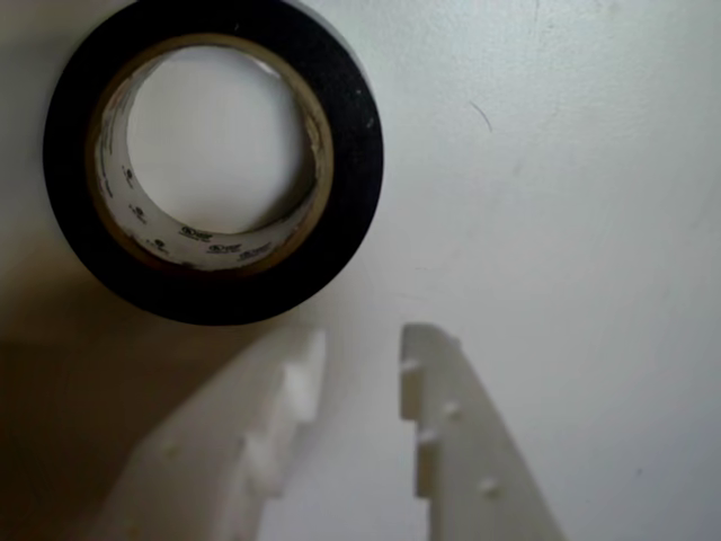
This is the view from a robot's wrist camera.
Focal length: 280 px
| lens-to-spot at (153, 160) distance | 9.4 centimeters. |
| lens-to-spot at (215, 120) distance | 9.2 centimeters. |
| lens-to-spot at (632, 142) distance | 10.1 centimeters. |
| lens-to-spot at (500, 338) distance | 11.9 centimeters. |
